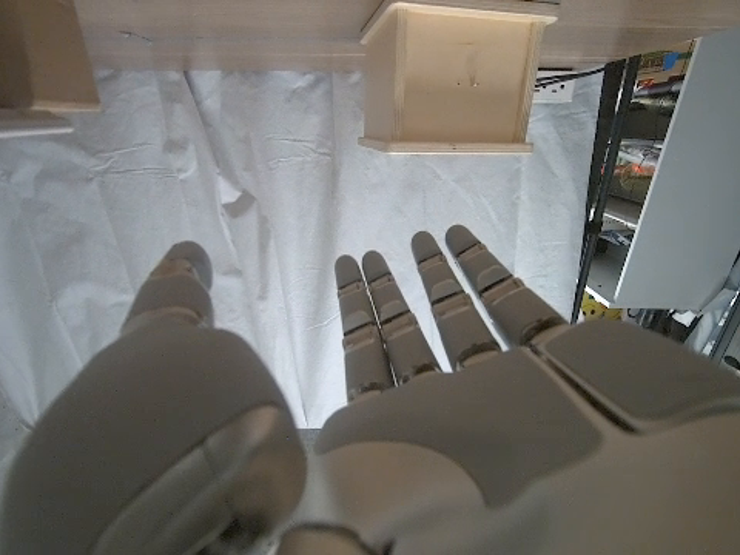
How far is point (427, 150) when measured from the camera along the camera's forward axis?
0.307 meters

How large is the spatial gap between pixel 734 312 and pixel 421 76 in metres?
1.970

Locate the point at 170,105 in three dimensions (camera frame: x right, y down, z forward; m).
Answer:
(-0.415, -0.327, 0.706)

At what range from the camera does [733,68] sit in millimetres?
1250

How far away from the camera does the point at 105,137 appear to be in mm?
718

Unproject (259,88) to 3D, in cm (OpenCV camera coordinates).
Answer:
(-22.3, -34.8, 69.2)

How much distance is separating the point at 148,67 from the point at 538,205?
0.818m

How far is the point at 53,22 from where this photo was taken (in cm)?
13.7

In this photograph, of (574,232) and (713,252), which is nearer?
(574,232)

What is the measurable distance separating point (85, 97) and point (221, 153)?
638 mm

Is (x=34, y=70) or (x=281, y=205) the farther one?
(x=281, y=205)

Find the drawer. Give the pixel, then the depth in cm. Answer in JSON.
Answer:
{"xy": [463, 77], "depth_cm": 32.9}

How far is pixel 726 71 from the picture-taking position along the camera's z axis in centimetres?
125.2

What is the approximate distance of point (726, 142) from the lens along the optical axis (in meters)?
1.353

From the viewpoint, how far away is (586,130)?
0.704 metres

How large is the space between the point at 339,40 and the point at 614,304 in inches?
66.24

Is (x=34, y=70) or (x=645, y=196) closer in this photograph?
(x=34, y=70)

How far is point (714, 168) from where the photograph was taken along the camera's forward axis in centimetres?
139.1
